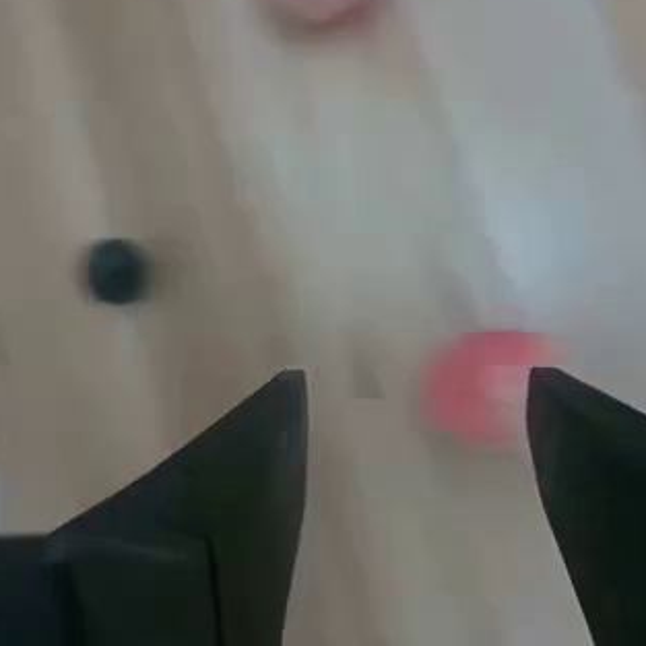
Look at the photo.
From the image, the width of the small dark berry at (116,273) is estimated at 15 mm.
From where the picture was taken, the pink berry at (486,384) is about 133 mm away.
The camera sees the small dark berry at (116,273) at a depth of 153 mm.
